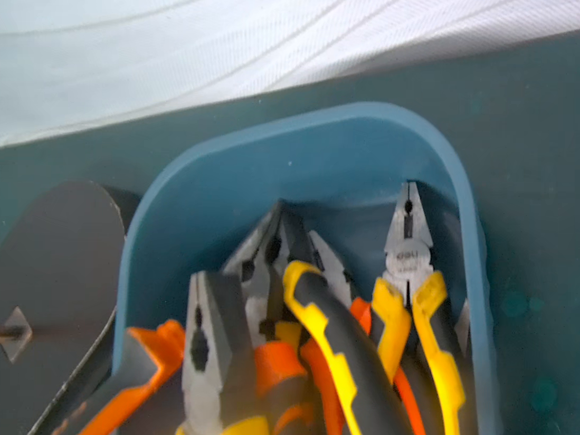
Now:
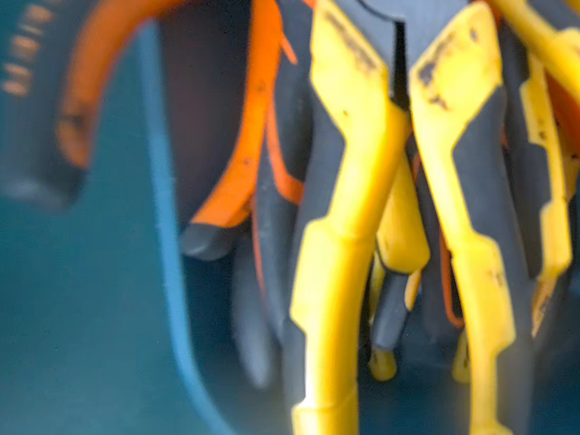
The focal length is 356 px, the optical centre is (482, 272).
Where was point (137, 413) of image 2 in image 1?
out of view
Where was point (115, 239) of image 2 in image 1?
out of view
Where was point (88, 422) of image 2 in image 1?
out of view
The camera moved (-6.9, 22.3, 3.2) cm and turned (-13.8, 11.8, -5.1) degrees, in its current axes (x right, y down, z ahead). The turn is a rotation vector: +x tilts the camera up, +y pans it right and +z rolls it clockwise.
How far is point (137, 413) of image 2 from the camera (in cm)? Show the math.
In image 1: out of view, so can't triangulate
Depth ~ 18.4 cm
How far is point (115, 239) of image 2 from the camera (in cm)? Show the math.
In image 1: out of view, so can't triangulate
Depth ~ 17.7 cm
